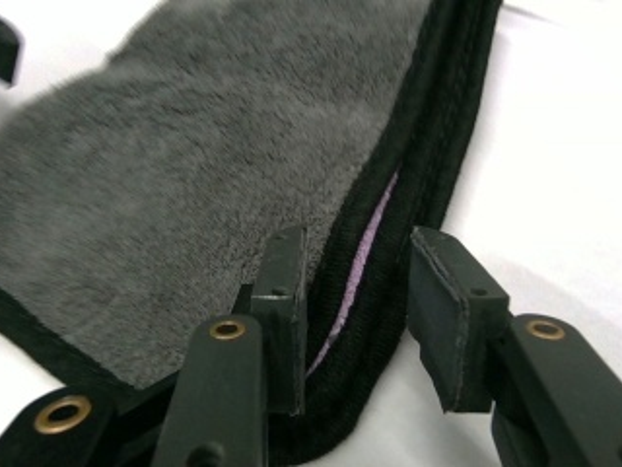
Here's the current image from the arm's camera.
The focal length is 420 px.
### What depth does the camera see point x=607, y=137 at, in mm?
I'd say 140 millimetres.

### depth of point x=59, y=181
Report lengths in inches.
I'd say 6.0 inches.

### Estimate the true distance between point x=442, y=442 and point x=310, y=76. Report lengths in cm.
Best guess: 13.6 centimetres.

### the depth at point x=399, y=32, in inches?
It's 6.9 inches away.

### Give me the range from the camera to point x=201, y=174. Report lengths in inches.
Approximately 5.8 inches.

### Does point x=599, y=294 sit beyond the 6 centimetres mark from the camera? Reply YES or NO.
YES

